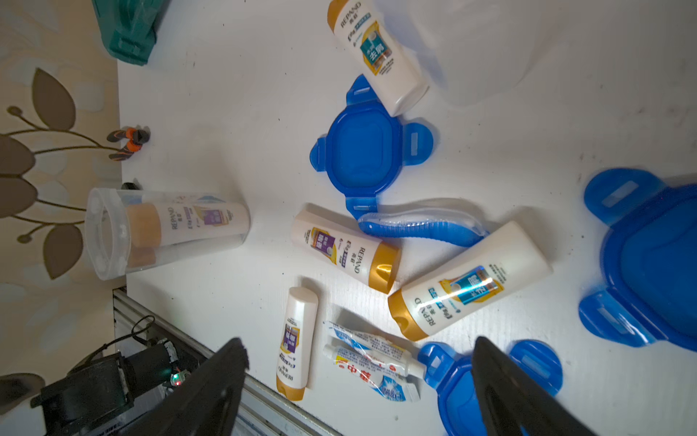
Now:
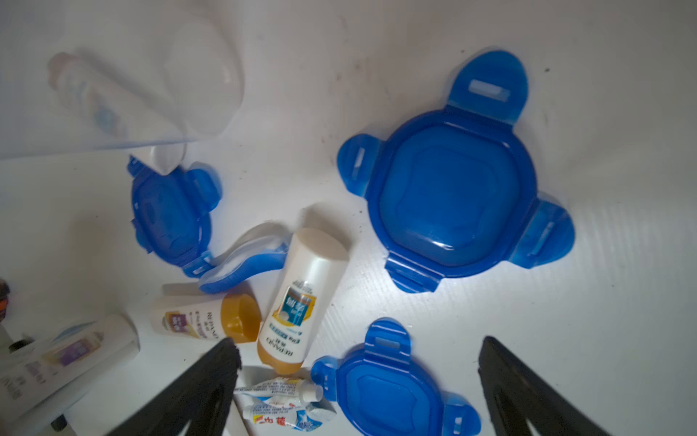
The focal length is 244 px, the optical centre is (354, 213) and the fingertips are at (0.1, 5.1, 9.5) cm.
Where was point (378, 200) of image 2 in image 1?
[627, 238]
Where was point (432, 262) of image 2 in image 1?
[662, 321]
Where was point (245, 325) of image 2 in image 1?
[391, 275]
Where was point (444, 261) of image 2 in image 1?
[678, 326]
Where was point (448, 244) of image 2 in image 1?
[691, 312]
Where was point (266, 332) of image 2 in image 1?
[418, 293]
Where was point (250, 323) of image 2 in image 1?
[392, 276]
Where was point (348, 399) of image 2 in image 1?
[451, 394]
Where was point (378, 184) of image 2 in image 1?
[640, 223]
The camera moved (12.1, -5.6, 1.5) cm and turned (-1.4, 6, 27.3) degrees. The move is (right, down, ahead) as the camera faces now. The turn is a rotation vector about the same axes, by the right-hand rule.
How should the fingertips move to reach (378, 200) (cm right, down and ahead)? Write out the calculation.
Match in image 1: (627, 238)
Lens distortion: small
Without the rotation = (627, 238) rotated by (1.4, -6, -27.3) degrees = (559, 120)
Shift in x = 559 - 378 = 181 px
Pixels from centre = 559 - 354 = 205 px
Depth = (focal length × move right - pixels from centre × move ahead) / shift = (244 × 12.1 - 205 × 1.5) / 181 = (2952.4 - 307.5) / 181 = 2644.9 / 181 = 14.6 cm
Right of the camera = (x - centre x) × depth / focal length = (378 - 354) × 14.6 / 244 = 1.4 cm
Down from the camera = (y - centre y) × depth / focal length = (200 - 213) × 14.6 / 244 = -0.8 cm
From the fingertips = (right, down, depth) - fingertips = (1.4, -0.8, 14.6) - (0.1, 5.1, 9.5) = (1.3, -5.9, 5.1) cm
Between the fingers? no
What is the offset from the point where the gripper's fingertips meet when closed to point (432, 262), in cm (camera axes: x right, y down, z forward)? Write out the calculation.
Match in image 1: (662, 321)
Lens distortion: small
Without the rotation = (662, 321) rotated by (1.4, -6, -27.3) degrees = (614, 173)
Shift in x = 614 - 432 = 182 px
Pixels from centre = 614 - 354 = 260 px
Depth = (focal length × move right - pixels from centre × move ahead) / shift = (244 × 12.1 - 260 × 1.5) / 182 = (2952.4 - 390) / 182 = 2562.4 / 182 = 14.1 cm
Right of the camera ≈ 4.5 cm
Down from the camera ≈ 2.6 cm
From the fingertips = (right, down, depth) - fingertips = (4.5, 2.6, 14.1) - (0.1, 5.1, 9.5) = (4.4, -2.5, 4.6) cm
Between the fingers? no
